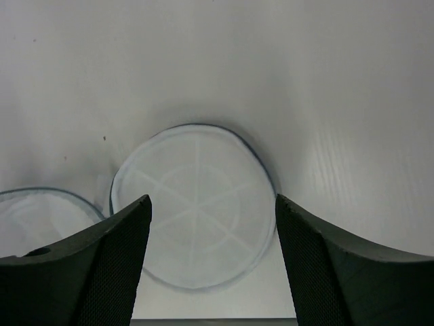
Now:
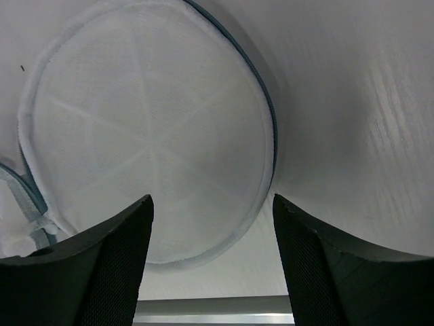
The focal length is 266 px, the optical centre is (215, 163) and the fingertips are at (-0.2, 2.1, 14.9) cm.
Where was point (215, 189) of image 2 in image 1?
[235, 241]
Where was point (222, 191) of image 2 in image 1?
[240, 242]
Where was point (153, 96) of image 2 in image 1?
[203, 178]
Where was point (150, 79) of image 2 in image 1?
[203, 168]
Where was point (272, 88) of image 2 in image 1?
[278, 187]
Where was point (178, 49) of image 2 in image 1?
[226, 157]
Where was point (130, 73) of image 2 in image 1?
[192, 163]
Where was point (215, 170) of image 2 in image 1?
[236, 229]
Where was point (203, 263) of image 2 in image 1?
[221, 290]
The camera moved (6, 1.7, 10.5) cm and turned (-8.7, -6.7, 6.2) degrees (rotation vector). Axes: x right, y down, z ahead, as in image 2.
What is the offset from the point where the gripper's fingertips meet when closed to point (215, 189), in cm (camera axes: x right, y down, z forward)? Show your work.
Match in image 1: (235, 241)
Lens distortion: small
Without the rotation = (235, 241) rotated by (8.7, 6.7, -6.2) degrees = (272, 195)
Shift in x = 272 − 215 = 57 px
Pixels from centre = 272 − 215 = 57 px
Depth = (focal length × move right − pixels from centre × move ahead) ÷ shift = (266 × 6 − 57 × 10.5) ÷ 57 = (1596 − 598.5) ÷ 57 = 997.5 ÷ 57 = 17.5 cm
Right of the camera = (x − centre x) × depth ÷ focal length = (215 − 215) × 17.5 ÷ 266 = 0.0 cm
Down from the camera = (y − centre y) × depth ÷ focal length = (189 − 163) × 17.5 ÷ 266 = 1.7 cm
Offset = (right, down, depth) − fingertips = (0.0, 1.7, 17.5) − (-0.2, 2.1, 14.9) = (0.2, -0.4, 2.6) cm
Would closing now pinch that exact spot? no
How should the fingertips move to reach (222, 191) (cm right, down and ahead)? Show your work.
Match in image 1: (240, 242)
Lens distortion: small
Without the rotation = (240, 242) rotated by (8.7, 6.7, -6.2) degrees = (277, 196)
Shift in x = 277 − 222 = 55 px
Pixels from centre = 277 − 215 = 62 px
Depth = (focal length × move right − pixels from centre × move ahead) ÷ shift = (266 × 6 − 62 × 10.5) ÷ 55 = (1596 − 651) ÷ 55 = 945 ÷ 55 = 17.2 cm
Right of the camera = (x − centre x) × depth ÷ focal length = (222 − 215) × 17.2 ÷ 266 = 0.5 cm
Down from the camera = (y − centre y) × depth ÷ focal length = (191 − 163) × 17.2 ÷ 266 = 1.8 cm
Offset = (right, down, depth) − fingertips = (0.5, 1.8, 17.2) − (-0.2, 2.1, 14.9) = (0.7, -0.3, 2.3) cm
Would closing now pinch that exact spot? no
